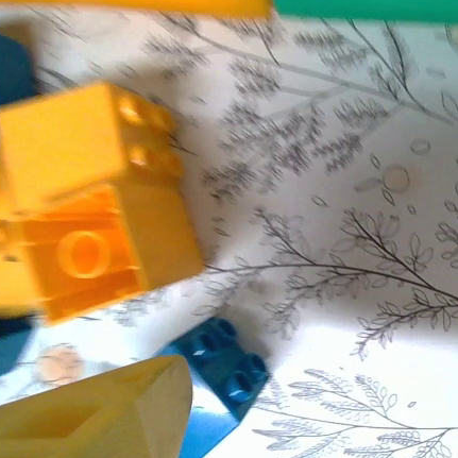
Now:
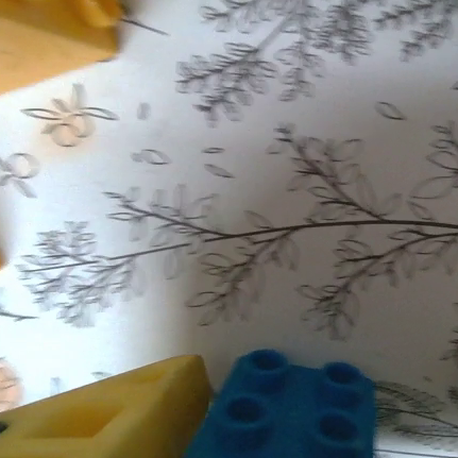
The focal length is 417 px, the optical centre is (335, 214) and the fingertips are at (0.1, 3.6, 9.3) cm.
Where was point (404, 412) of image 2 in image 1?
[326, 391]
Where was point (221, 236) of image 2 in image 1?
[219, 270]
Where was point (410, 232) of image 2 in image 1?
[330, 271]
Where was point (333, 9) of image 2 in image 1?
[289, 146]
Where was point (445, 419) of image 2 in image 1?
[353, 397]
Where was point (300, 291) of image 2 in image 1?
[264, 307]
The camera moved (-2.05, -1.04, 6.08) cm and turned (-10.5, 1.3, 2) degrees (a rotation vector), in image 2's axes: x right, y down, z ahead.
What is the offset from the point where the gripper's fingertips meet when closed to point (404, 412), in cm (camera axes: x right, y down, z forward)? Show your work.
Same point in image 1: (326, 391)
Lens distortion: small
Corrected for the turn = (326, 391) rotated by (10.5, -1.3, -2) degrees = (322, 307)
Parallax in y = 307 - 412 = -105 px
Pixels from centre = 307 - 214 = 93 px
Depth = (focal length * move down - pixels from centre * move ahead) / parallax = (417 * (-1.04) - 93 * 6.08) / (-105) = (-433.68 - 565.44) / (-105) = -999.12 / (-105) = 9.5 cm
Right of the camera = (x - centre x) * depth / focal length = (404 - 335) * 9.5 / 417 = 1.6 cm
Down from the camera = (y - centre y) * depth / focal length = (412 - 214) * 9.5 / 417 = 4.5 cm
Offset = (right, down, depth) - fingertips = (1.6, 4.5, 9.5) - (0.1, 3.6, 9.3) = (1.5, 0.9, 0.2) cm
Between the fingers? maybe
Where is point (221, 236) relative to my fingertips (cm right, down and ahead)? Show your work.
Same point in image 1: (219, 270)
Lens distortion: small
Corrected for the turn = (219, 270) rotated by (10.5, -1.3, -2) degrees = (210, 198)
Parallax in y = 198 - 236 = -38 px
Pixels from centre = 198 - 214 = -16 px
Depth = (focal length * move down - pixels from centre * move ahead) / parallax = (417 * (-1.04) - (-16) * 6.08) / (-38) = (-433.68 - (-97.28)) / (-38) = -336.4 / (-38) = 8.9 cm
Right of the camera = (x - centre x) * depth / focal length = (221 - 335) * 8.9 / 417 = -2.4 cm
Down from the camera = (y - centre y) * depth / focal length = (236 - 214) * 8.9 / 417 = 0.5 cm
Offset = (right, down, depth) - fingertips = (-2.4, 0.5, 8.9) - (0.1, 3.6, 9.3) = (-2.5, -3.1, -0.4) cm
Between the fingers? no
